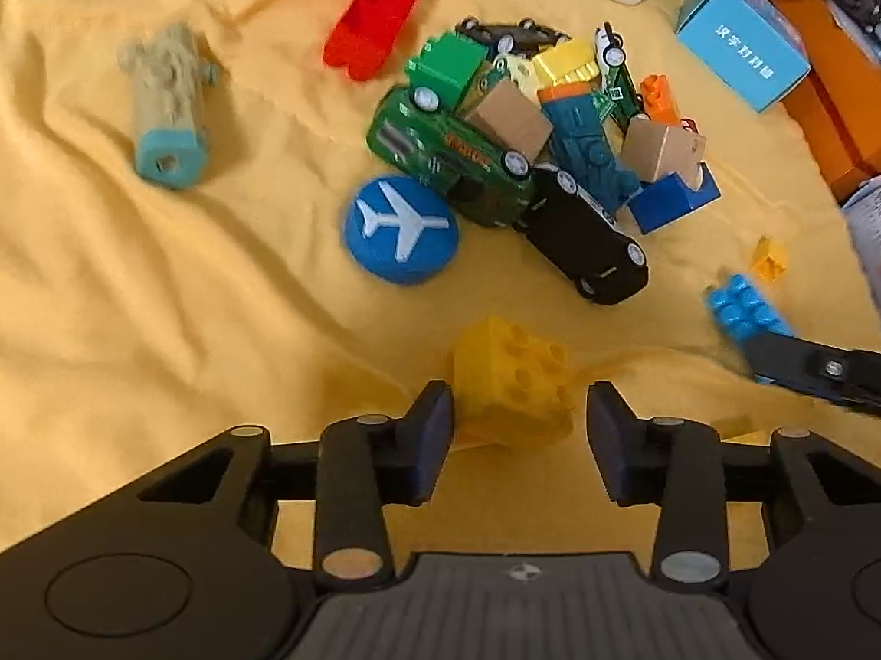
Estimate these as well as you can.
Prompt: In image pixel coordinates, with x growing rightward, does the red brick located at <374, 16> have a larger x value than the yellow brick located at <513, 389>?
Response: no

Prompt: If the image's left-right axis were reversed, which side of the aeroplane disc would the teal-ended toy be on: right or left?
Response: right

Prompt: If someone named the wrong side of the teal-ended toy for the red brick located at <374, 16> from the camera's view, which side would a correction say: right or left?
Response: right

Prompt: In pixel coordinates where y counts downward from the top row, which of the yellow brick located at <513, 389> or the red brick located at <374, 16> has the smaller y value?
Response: the red brick

